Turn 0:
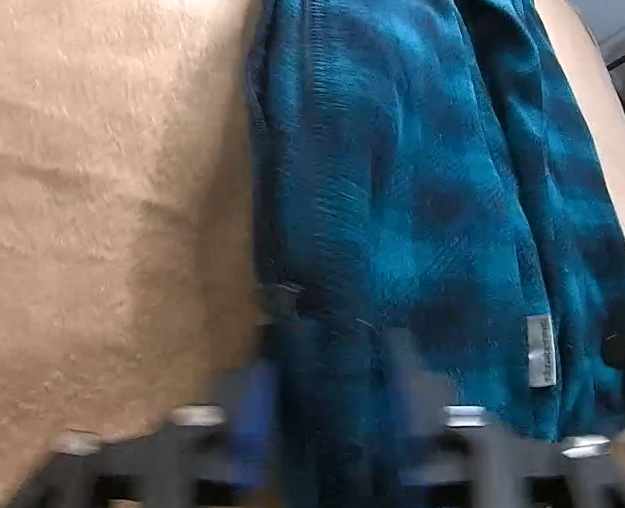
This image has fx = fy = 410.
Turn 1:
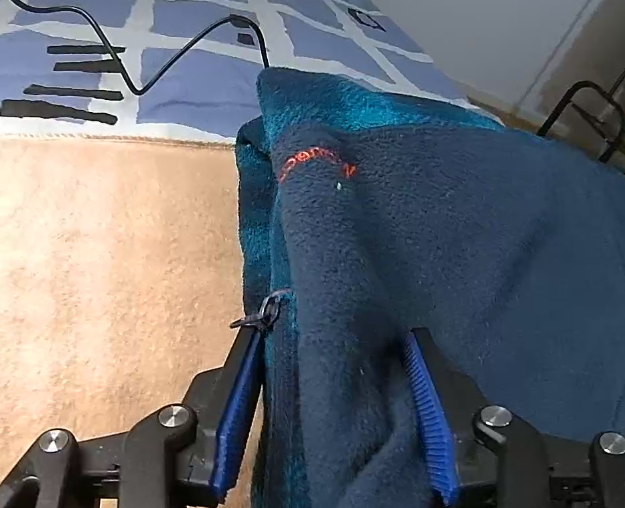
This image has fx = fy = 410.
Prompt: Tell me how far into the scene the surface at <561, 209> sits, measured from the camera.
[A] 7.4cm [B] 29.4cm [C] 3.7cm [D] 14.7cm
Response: [D] 14.7cm

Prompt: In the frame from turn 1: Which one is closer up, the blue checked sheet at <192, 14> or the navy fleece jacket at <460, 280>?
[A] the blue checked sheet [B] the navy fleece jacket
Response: [B] the navy fleece jacket

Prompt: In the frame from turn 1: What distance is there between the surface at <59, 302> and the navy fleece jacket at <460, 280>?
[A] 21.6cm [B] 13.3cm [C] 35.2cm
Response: [B] 13.3cm

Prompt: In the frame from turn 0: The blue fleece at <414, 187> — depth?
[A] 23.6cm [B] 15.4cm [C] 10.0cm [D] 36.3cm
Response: [B] 15.4cm

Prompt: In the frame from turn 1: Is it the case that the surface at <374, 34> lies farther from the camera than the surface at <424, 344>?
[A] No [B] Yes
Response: [B] Yes

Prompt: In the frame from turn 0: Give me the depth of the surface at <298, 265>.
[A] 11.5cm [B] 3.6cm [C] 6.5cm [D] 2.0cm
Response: [A] 11.5cm

